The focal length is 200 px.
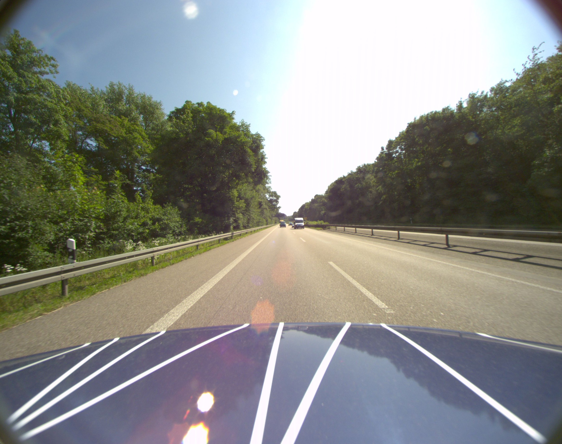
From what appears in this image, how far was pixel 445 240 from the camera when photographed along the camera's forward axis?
446 inches

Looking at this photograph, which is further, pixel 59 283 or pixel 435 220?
pixel 435 220

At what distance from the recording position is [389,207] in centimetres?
4420

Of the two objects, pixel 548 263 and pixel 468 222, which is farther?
pixel 468 222

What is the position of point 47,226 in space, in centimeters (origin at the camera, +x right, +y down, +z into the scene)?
(-599, 4, 503)

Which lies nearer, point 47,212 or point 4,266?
point 4,266

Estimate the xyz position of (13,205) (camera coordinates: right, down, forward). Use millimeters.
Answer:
(-6403, -451, 4700)

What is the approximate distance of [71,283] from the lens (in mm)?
4478

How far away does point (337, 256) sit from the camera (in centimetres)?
900

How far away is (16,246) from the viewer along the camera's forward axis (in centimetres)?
487

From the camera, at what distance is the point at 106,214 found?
7.69 metres

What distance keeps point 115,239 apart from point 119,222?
3.30ft

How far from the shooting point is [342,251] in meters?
10.6

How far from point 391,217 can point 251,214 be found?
3178 cm

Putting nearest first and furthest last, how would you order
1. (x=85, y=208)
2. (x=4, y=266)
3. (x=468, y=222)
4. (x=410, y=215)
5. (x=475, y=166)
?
(x=4, y=266) → (x=85, y=208) → (x=468, y=222) → (x=475, y=166) → (x=410, y=215)

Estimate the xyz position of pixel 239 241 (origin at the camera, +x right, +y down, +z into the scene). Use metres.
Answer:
(-4.02, 1.60, 18.58)

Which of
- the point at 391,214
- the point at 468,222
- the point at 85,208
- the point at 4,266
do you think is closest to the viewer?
the point at 4,266

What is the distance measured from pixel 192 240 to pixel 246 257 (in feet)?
17.0

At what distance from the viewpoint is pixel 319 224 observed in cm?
4004

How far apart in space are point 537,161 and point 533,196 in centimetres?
332

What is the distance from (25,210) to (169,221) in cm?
604

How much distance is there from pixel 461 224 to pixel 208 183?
94.7 ft

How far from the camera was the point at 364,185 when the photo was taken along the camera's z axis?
5862cm
